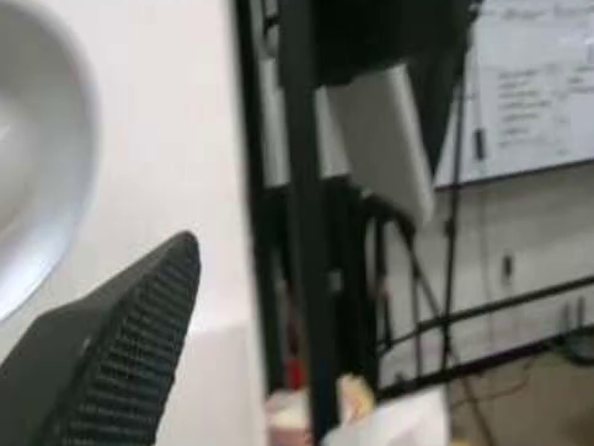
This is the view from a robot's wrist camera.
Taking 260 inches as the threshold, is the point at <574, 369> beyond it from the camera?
No
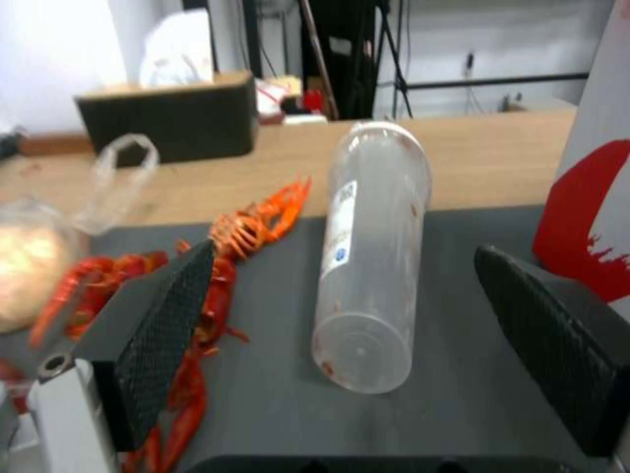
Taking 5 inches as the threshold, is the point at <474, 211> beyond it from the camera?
Yes
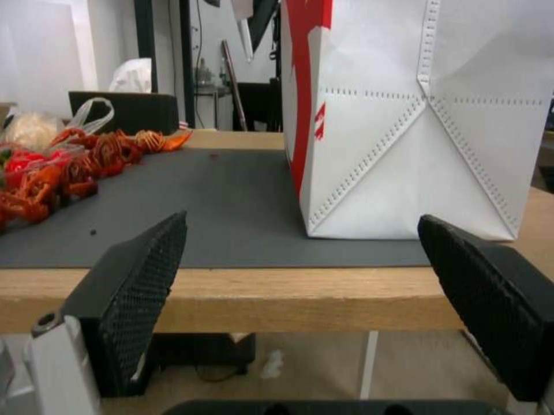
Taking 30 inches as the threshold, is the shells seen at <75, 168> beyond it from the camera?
No
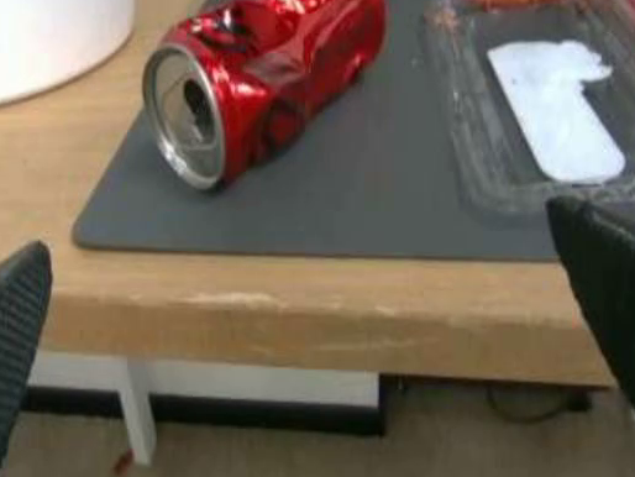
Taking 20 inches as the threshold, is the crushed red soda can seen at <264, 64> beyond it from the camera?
No
